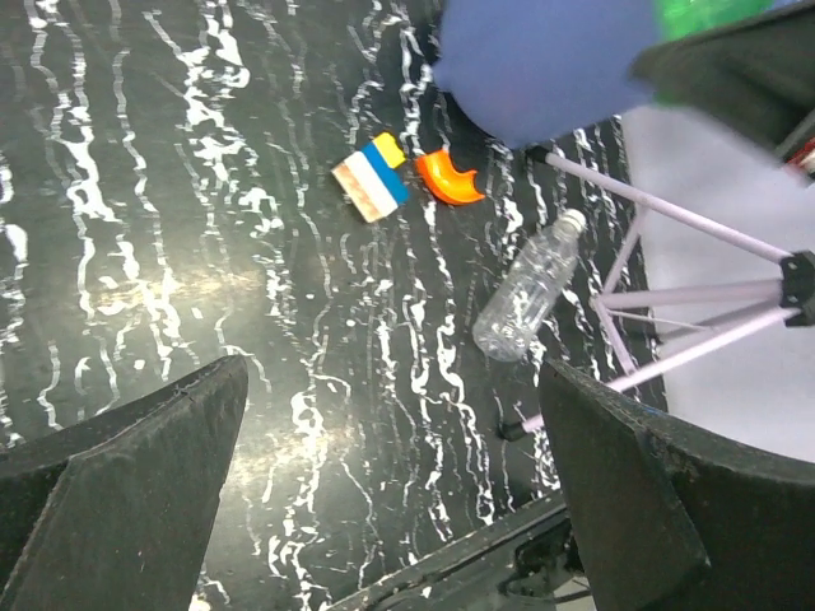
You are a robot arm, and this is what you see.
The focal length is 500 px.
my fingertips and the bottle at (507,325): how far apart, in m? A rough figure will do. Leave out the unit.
0.39
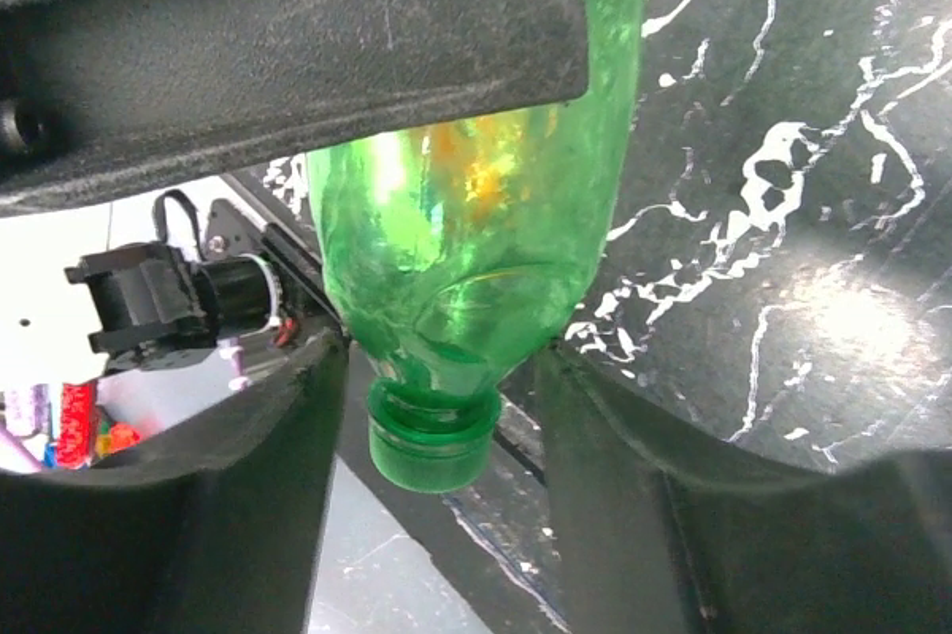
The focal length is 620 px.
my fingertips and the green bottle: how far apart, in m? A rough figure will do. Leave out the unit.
0.05
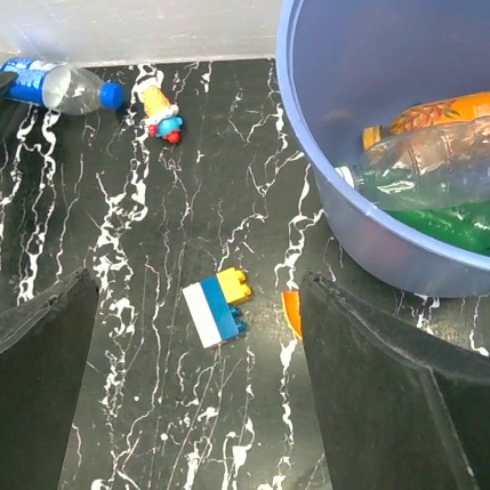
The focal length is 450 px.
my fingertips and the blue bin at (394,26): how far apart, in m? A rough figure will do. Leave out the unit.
0.30
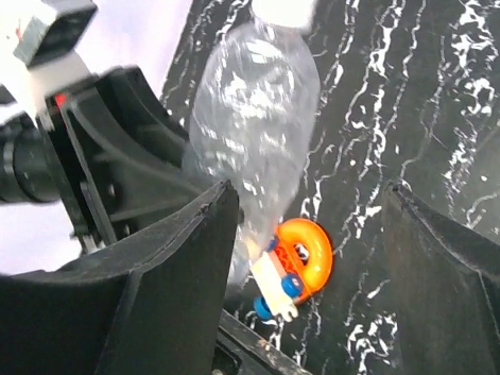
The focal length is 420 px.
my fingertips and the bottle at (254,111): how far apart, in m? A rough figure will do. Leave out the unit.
0.09
